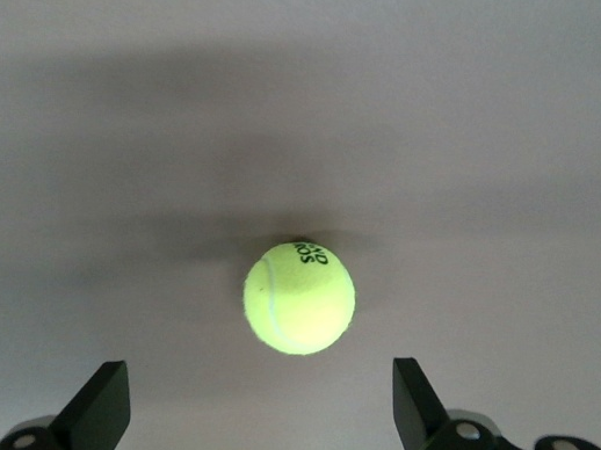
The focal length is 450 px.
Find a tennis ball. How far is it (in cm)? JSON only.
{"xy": [299, 289], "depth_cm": 25.9}
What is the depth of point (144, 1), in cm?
24.3
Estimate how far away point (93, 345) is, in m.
0.336
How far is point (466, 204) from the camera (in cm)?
29.4
